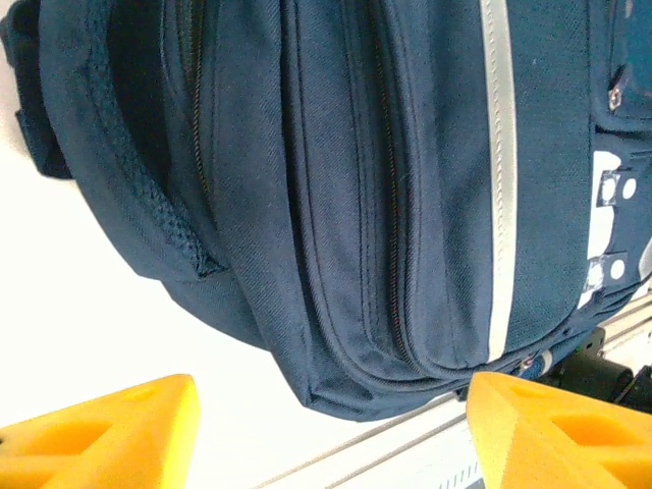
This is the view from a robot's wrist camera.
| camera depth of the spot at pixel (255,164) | 0.130 m |
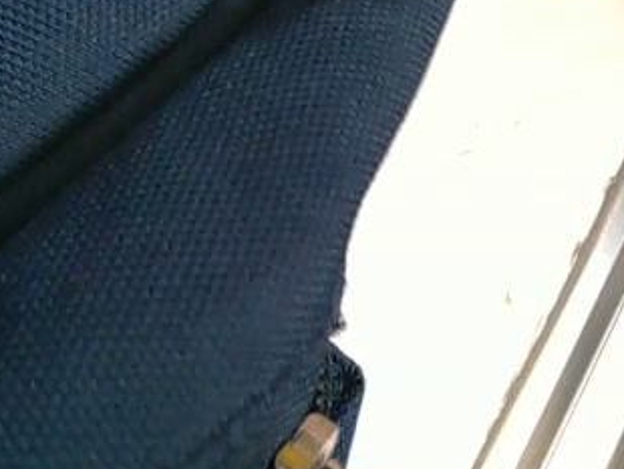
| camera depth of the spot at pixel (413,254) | 0.193 m |
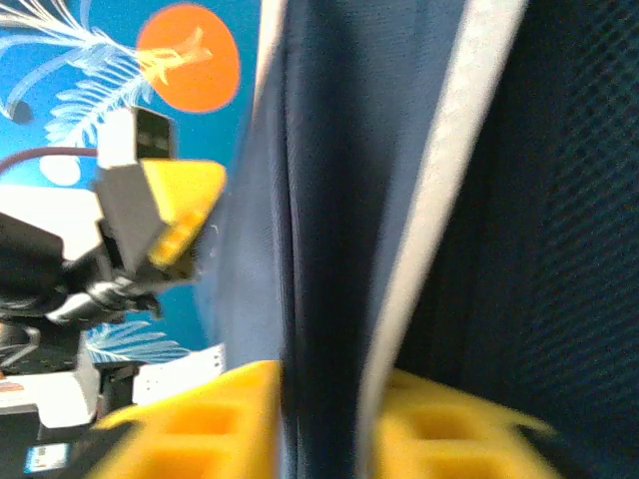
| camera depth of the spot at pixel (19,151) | 0.599 m |
